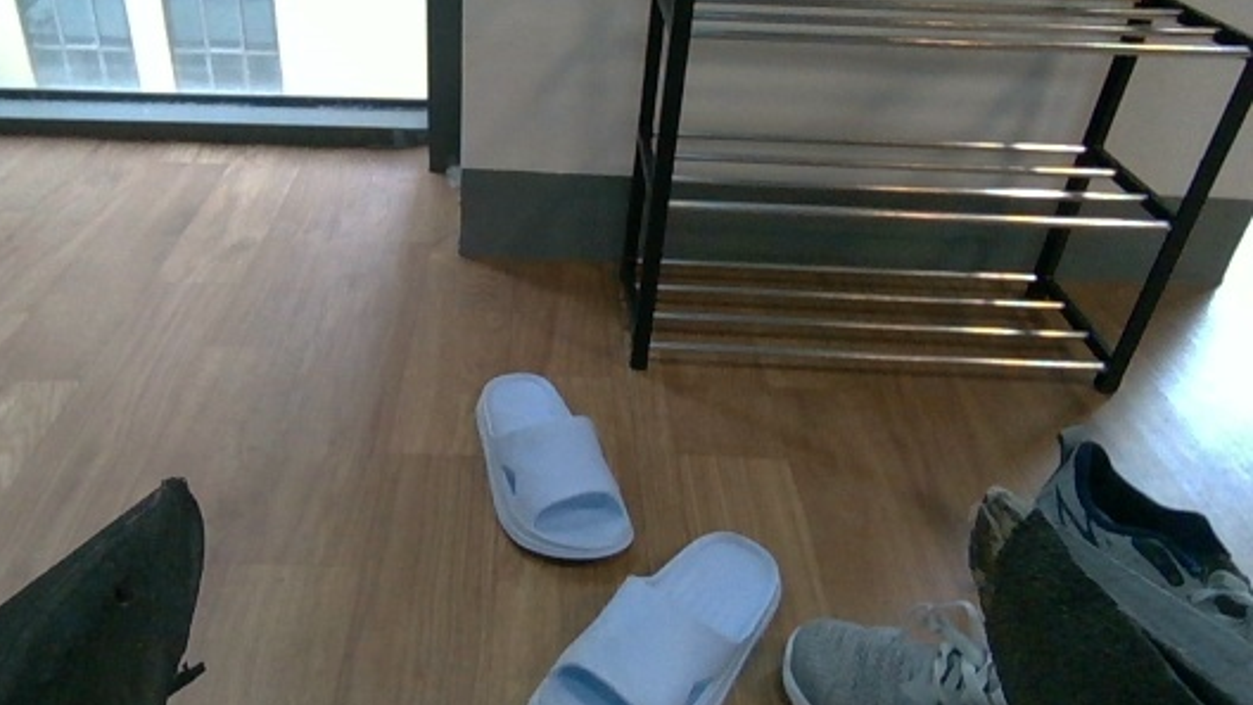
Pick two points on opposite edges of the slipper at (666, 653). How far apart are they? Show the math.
Physical span ≈ 9.1 cm
Edges: (606, 610), (725, 697)
Apparent span = √((725 − 606)² + (697 − 610)²) = 147 px
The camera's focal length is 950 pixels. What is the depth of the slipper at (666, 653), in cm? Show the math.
Distance from the camera = focal length × physical span ÷ apparent span = 950 × 9.1 ÷ 147 = 58.8 cm
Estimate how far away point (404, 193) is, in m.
1.317
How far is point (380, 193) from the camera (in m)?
1.319
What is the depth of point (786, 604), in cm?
71.4
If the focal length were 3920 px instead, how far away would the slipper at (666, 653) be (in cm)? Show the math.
Distance from the camera = focal length × physical span ÷ apparent span = 3920 × 9.1 ÷ 147 = 242.7 cm
